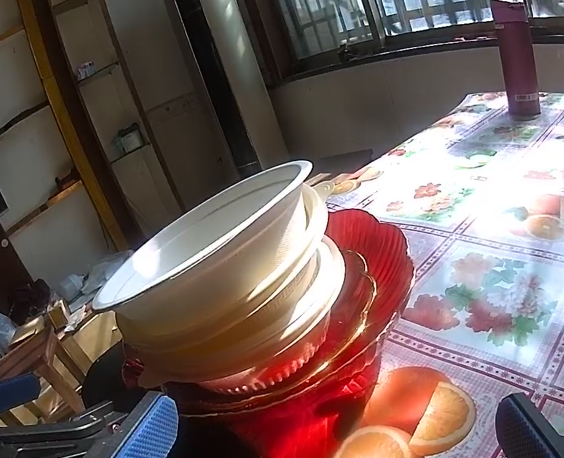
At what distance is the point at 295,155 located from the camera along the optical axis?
7.390 feet

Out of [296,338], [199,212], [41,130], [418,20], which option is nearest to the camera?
[296,338]

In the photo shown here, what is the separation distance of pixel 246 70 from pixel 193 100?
0.350m

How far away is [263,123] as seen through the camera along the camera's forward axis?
77.87 inches

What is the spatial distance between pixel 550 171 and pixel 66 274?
2.068 meters

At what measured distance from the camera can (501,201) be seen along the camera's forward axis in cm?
32.3

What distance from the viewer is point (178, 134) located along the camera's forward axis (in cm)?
199.8

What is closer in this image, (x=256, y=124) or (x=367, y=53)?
(x=367, y=53)

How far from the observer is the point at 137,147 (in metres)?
1.898

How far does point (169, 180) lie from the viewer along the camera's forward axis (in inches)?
78.96

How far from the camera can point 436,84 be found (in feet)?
4.679

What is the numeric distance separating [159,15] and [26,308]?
1.634 metres

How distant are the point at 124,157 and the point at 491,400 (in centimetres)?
201.0

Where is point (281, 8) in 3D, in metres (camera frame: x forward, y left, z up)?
(1.975, 0.048, 1.294)

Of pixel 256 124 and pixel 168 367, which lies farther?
pixel 256 124

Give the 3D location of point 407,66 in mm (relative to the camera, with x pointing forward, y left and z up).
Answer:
(1482, -510, 720)

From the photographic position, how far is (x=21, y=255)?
163.3 cm
